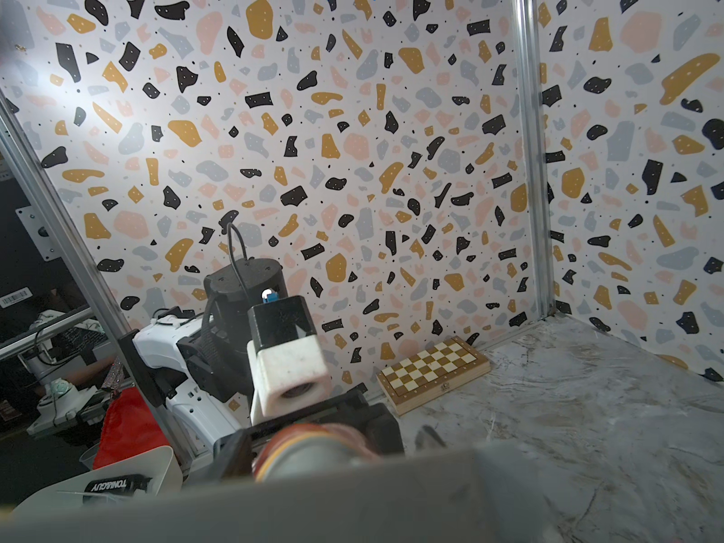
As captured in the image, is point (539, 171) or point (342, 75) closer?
point (342, 75)

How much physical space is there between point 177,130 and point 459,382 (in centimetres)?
77.9

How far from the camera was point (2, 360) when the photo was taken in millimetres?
557

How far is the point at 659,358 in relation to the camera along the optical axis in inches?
26.37

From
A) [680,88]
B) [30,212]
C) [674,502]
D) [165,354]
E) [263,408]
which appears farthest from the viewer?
[30,212]

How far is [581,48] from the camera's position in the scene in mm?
628

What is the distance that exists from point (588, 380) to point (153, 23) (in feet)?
3.460

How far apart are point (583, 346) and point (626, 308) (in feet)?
0.370

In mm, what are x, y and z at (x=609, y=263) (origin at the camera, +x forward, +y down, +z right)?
(722, -17, 538)

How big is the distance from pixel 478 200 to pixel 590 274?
30.4 cm

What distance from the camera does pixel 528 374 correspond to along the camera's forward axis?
706mm

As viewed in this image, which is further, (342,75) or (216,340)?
(342,75)

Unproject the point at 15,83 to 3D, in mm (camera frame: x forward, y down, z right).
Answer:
(468, -303, -599)

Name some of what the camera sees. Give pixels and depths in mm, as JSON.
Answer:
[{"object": "folded chessboard", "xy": [431, 367], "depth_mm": 753}]

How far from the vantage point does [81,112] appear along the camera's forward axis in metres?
0.509

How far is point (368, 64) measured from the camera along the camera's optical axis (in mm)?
650

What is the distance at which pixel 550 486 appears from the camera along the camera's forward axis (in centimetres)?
49.9

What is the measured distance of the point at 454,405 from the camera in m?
0.677
